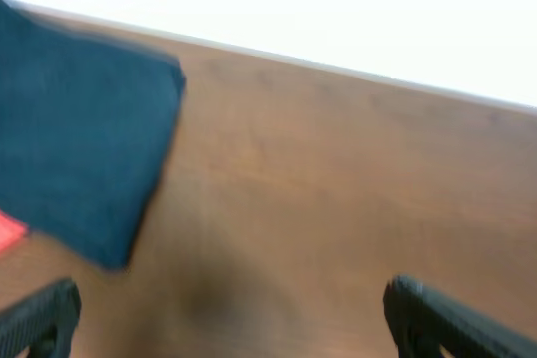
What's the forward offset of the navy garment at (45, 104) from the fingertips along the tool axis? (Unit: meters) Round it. 0.23 m
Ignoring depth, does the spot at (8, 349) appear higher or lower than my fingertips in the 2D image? lower
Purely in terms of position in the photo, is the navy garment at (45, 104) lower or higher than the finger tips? higher
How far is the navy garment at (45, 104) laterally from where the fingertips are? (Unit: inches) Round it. 7 in to the left
